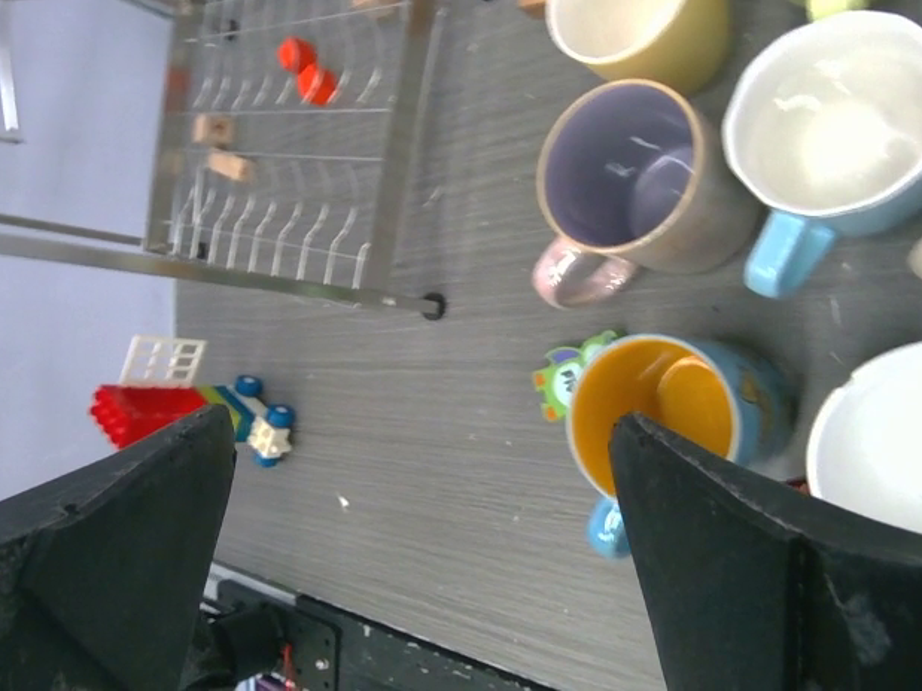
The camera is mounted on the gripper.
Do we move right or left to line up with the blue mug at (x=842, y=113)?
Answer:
right
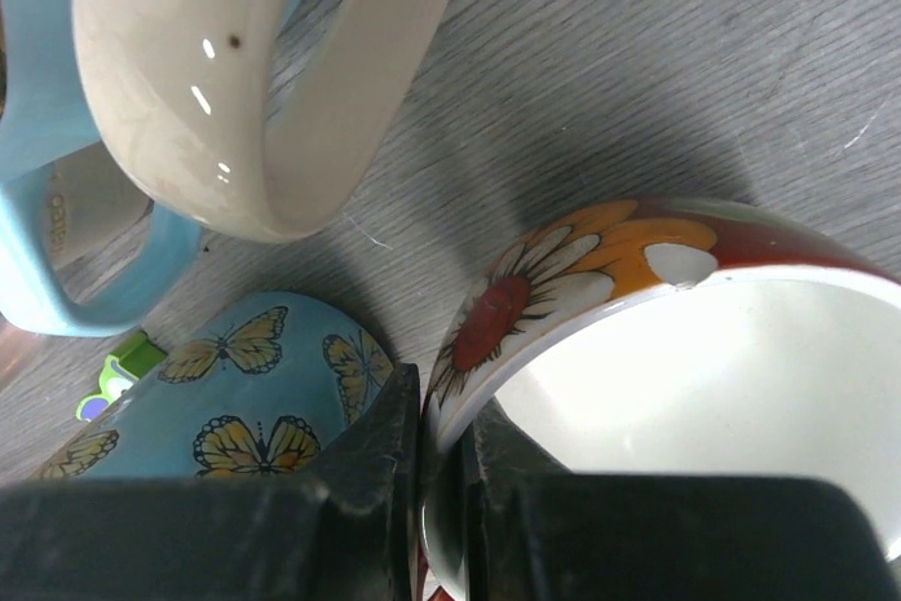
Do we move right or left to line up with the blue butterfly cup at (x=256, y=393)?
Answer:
left
